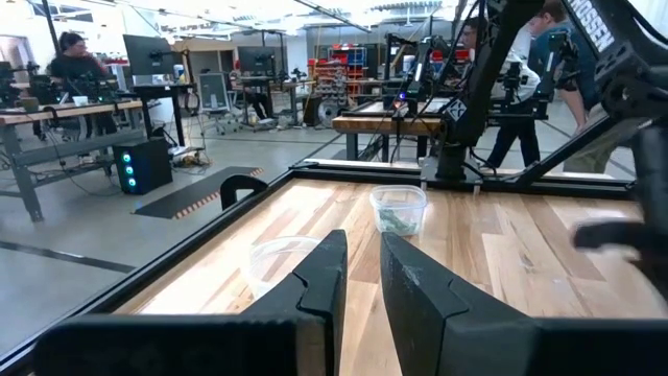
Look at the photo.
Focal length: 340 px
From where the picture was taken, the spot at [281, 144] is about 4.3 meters away.
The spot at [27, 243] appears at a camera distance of 2.3 meters.
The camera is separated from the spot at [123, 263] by 2.0 meters.
